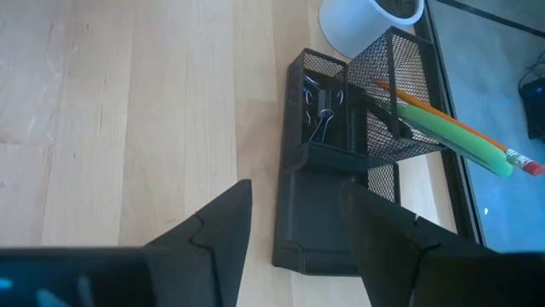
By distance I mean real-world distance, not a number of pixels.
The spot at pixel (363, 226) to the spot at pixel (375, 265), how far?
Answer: 1.2 centimeters.
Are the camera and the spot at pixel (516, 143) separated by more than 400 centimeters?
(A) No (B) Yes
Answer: (A)
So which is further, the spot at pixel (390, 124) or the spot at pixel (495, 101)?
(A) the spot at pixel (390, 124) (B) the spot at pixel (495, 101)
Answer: (B)
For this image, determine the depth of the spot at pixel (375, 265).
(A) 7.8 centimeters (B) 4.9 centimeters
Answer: (A)
